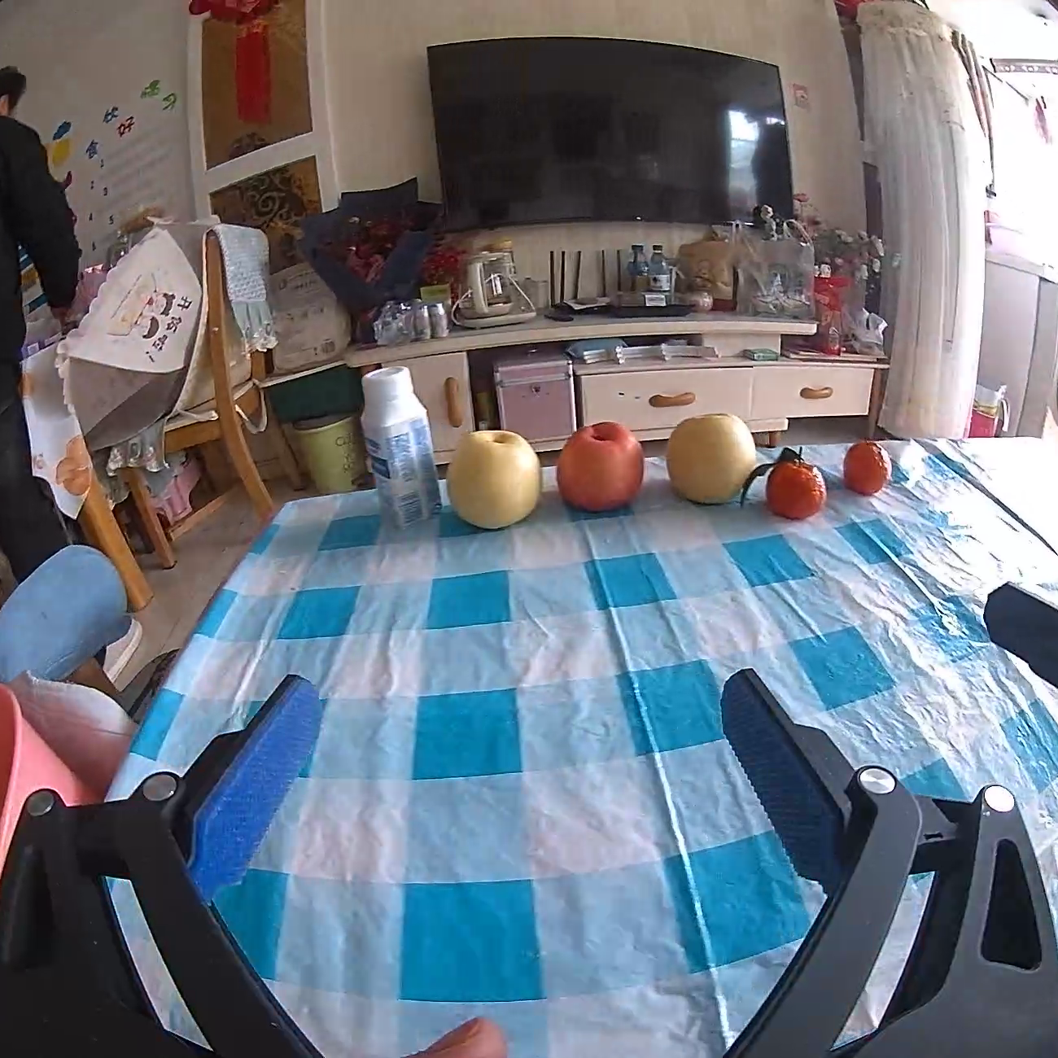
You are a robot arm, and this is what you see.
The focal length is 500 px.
### Can you see the table? (Y/N)
Y

### Find the true width of the white bottle. Answer in centimeters.
approx. 5.5 centimetres

